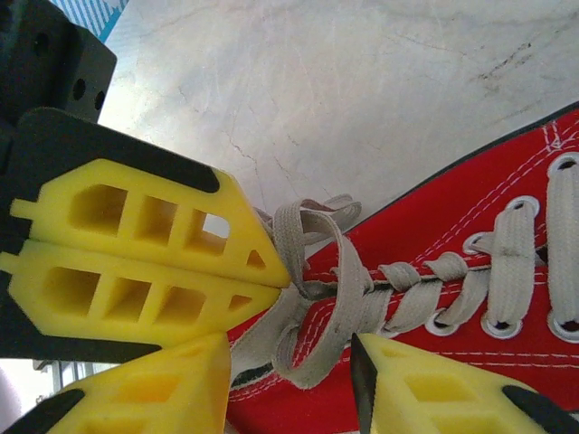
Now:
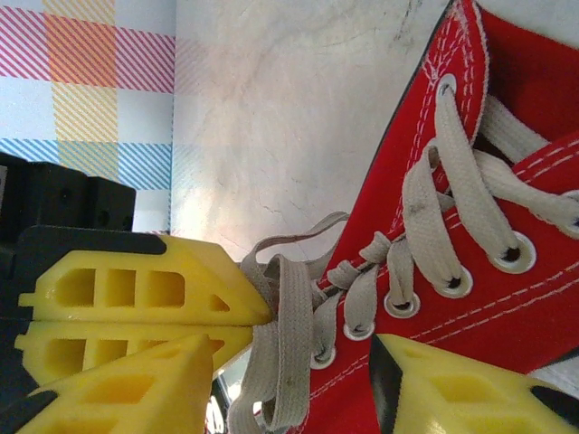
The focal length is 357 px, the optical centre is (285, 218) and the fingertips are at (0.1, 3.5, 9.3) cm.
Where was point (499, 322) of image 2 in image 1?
[524, 370]
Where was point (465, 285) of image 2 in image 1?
[511, 331]
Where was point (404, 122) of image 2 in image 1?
[492, 163]
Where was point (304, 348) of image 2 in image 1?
[350, 329]
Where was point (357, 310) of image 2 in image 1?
[410, 315]
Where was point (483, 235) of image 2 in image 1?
[563, 303]
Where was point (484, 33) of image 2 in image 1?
out of view
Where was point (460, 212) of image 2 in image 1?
[551, 275]
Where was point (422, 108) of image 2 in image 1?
[525, 163]
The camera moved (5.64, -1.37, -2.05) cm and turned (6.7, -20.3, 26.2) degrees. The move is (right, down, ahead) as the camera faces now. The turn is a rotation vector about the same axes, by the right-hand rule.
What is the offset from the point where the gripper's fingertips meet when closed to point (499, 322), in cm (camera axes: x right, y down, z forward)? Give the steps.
Same point in image 1: (524, 370)
Lens distortion: small
With the camera's turn undone = (524, 370) rotated by (-6.7, 20.3, -26.2) degrees = (891, 278)
Parallax in x = 891 − 499 = 392 px
Pixels from centre = 891 − 285 = 606 px
Depth = (focal length × move right − pixels from centre × move ahead) / parallax = (357 × 5.64 − 606 × (-2.05)) / 392 = (2013.48 − (-1242.3)) / 392 = 3255.78 / 392 = 8.3 cm
Right of the camera = (x − centre x) × depth / focal length = (499 − 285) × 8.3 / 357 = 5.0 cm
Down from the camera = (y − centre y) × depth / focal length = (322 − 218) × 8.3 / 357 = 2.4 cm
Offset = (right, down, depth) − fingertips = (5.0, 2.4, 8.3) − (0.1, 3.5, 9.3) = (4.9, -1.1, -1.0) cm
Would closing now pinch that exact spot? maybe
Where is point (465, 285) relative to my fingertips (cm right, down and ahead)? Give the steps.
Same point in image 1: (511, 331)
Lens distortion: small
With the camera's turn undone = (511, 331) rotated by (-6.7, 20.3, -26.2) degrees = (823, 233)
Parallax in x = 823 − 465 = 358 px
Pixels from centre = 823 − 285 = 538 px
Depth = (focal length × move right − pixels from centre × move ahead) / parallax = (357 × 5.64 − 538 × (-2.05)) / 358 = (2013.48 − (-1102.9)) / 358 = 3116.38 / 358 = 8.7 cm
Right of the camera = (x − centre x) × depth / focal length = (465 − 285) × 8.7 / 357 = 4.4 cm
Down from the camera = (y − centre y) × depth / focal length = (285 − 218) × 8.7 / 357 = 1.6 cm
Offset = (right, down, depth) − fingertips = (4.4, 1.6, 8.7) − (0.1, 3.5, 9.3) = (4.3, -1.9, -0.6) cm
Would closing now pinch that exact spot? no
